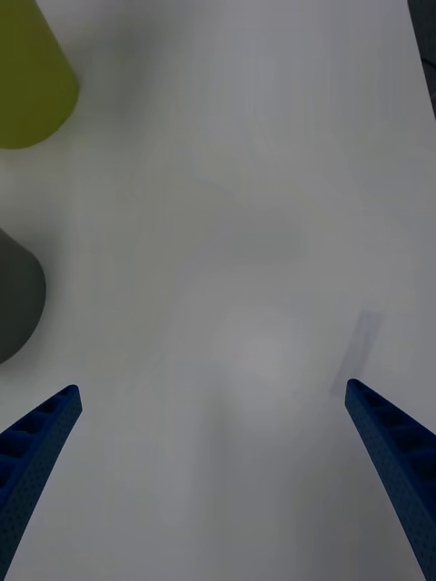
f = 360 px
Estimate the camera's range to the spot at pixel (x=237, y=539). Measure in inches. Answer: approximately 11.5 inches
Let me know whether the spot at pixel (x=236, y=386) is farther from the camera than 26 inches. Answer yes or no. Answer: no
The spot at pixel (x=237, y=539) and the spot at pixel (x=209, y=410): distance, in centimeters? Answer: approximately 10.6 centimeters
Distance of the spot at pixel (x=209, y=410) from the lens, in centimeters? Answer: approximately 33.6 centimeters
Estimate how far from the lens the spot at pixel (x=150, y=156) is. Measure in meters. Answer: approximately 0.446 meters
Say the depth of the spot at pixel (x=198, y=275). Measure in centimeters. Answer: approximately 38.2 centimeters
